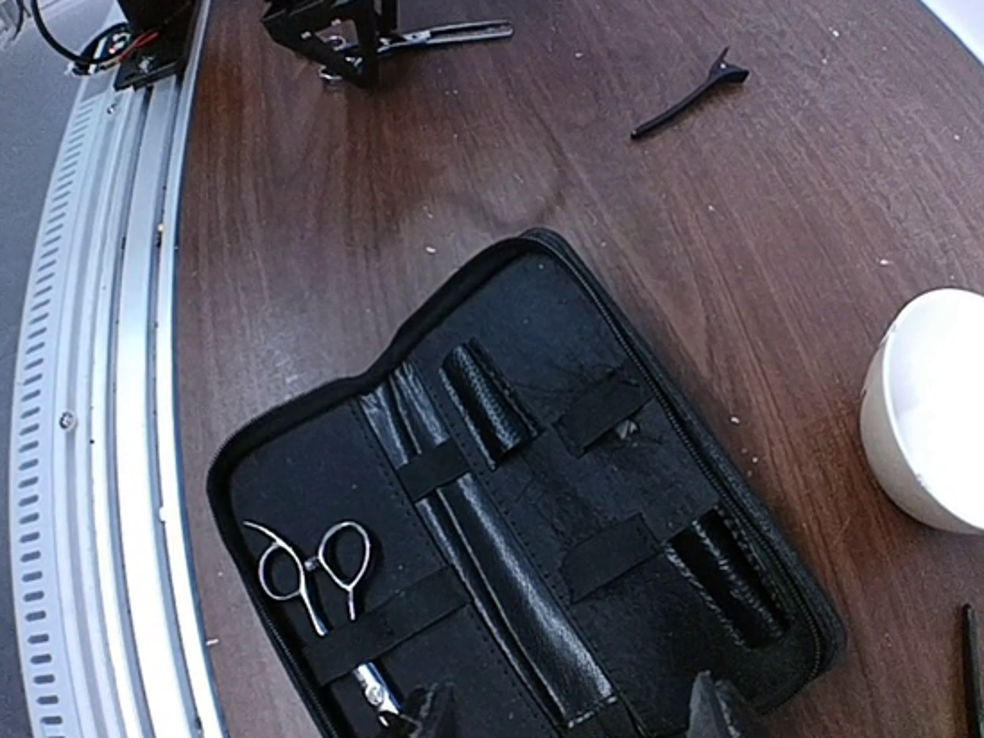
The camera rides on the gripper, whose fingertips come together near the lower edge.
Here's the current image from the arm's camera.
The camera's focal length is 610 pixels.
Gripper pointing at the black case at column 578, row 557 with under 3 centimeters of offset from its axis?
Nope
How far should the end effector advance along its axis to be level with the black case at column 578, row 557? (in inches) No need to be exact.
5 inches
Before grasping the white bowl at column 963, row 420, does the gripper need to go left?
Nope
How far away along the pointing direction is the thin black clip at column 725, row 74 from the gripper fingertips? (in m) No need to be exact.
0.37 meters
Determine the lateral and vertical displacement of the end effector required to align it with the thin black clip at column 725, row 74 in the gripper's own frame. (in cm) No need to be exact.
Right 11 centimeters / up 14 centimeters
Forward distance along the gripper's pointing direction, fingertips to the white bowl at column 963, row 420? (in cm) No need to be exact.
18 centimeters
